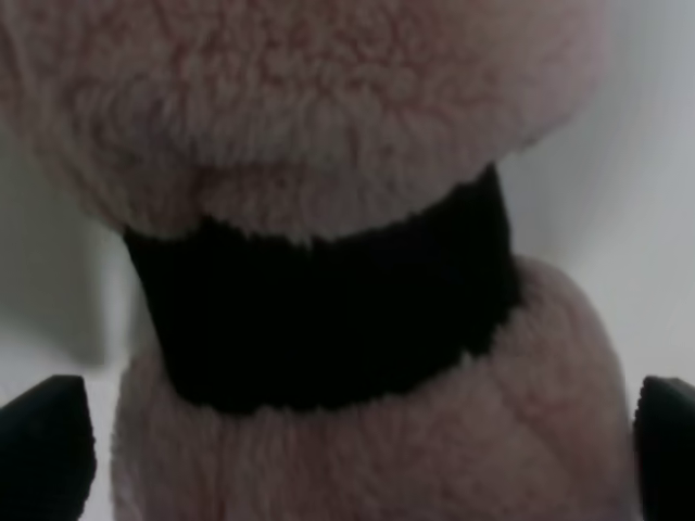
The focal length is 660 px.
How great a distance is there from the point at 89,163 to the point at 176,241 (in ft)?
0.048

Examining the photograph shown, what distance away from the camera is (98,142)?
0.061 metres

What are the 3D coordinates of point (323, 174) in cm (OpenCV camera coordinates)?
(-0.3, -0.8, 6.4)

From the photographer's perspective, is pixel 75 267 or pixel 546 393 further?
pixel 75 267

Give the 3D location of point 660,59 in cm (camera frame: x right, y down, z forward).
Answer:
(6.1, -4.0, 13.2)

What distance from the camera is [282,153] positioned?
0.062 m

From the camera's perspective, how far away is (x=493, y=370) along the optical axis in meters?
0.086

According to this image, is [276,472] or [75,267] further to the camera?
[75,267]

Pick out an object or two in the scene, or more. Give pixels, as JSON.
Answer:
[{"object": "black band", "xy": [327, 315]}]

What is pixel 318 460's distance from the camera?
0.082 m

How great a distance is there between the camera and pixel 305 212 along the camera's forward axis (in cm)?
6.7

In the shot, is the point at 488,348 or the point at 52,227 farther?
the point at 52,227

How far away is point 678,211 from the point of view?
14.3 cm

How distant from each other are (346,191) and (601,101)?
0.281 ft

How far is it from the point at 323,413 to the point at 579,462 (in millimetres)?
34

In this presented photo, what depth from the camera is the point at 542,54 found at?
0.065m

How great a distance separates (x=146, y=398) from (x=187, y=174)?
0.149ft

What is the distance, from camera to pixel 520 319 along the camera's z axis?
0.299 feet
